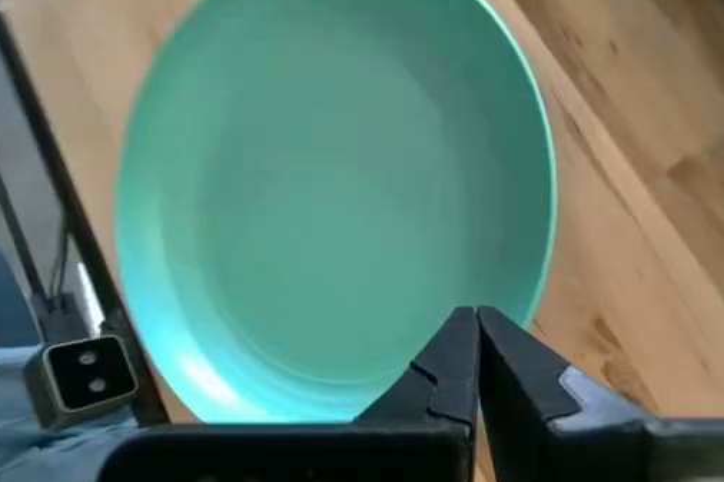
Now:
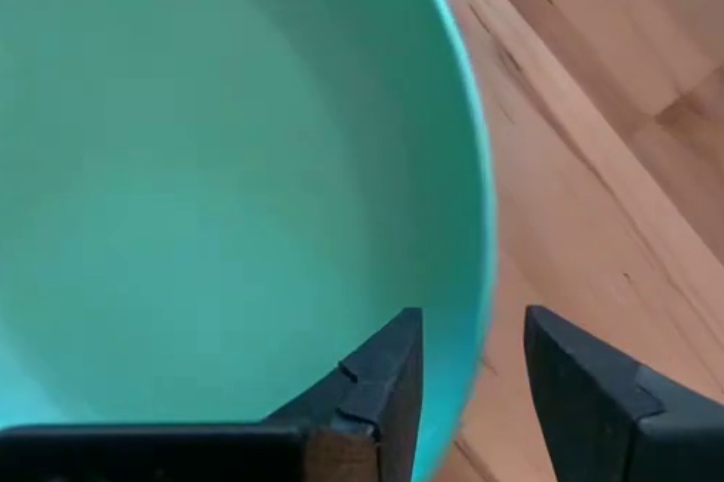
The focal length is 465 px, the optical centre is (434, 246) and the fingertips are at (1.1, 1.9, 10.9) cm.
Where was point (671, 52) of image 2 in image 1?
[678, 130]
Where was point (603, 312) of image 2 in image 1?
[622, 297]
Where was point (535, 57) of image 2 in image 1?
[589, 124]
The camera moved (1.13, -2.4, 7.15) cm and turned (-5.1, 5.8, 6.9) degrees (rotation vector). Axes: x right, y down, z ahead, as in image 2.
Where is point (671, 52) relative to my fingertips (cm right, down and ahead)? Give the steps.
In image 1: (678, 130)
Lens distortion: small
Without the rotation = (678, 130) rotated by (5.1, -5.8, -6.9) degrees = (609, 66)
Parallax in x = 609 − 671 = -62 px
Pixels from centre = 609 − 434 = 175 px
Depth = (focal length × move right − pixels from centre × move ahead) / parallax = (465 × 1.13 − 175 × 7.15) / (-62) = (525.45 − 1251.25) / (-62) = -725.8 / (-62) = 11.7 cm
Right of the camera = (x − centre x) × depth / focal length = (671 − 434) × 11.7 / 465 = 6.0 cm
Down from the camera = (y − centre y) × depth / focal length = (52 − 246) × 11.7 / 465 = -4.9 cm
Offset = (right, down, depth) − fingertips = (6.0, -4.9, 11.7) − (1.1, 1.9, 10.9) = (4.9, -6.8, 0.8) cm
Between the fingers? no
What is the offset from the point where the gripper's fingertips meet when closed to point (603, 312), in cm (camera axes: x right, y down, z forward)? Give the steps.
In image 1: (622, 297)
Lens distortion: small
Without the rotation = (622, 297) rotated by (5.1, -5.8, -6.9) degrees = (571, 235)
Parallax in y = 235 − 312 = -77 px
Pixels from centre = 235 − 246 = -11 px
Depth = (focal length × move down − pixels from centre × move ahead) / parallax = (465 × (-2.4) − (-11) × 7.15) / (-77) = (-1116 − (-78.65)) / (-77) = -1037.35 / (-77) = 13.5 cm
Right of the camera = (x − centre x) × depth / focal length = (603 − 434) × 13.5 / 465 = 4.9 cm
Down from the camera = (y − centre y) × depth / focal length = (312 − 246) × 13.5 / 465 = 1.9 cm
Offset = (right, down, depth) − fingertips = (4.9, 1.9, 13.5) − (1.1, 1.9, 10.9) = (3.8, 0.0, 2.6) cm
Between the fingers? no
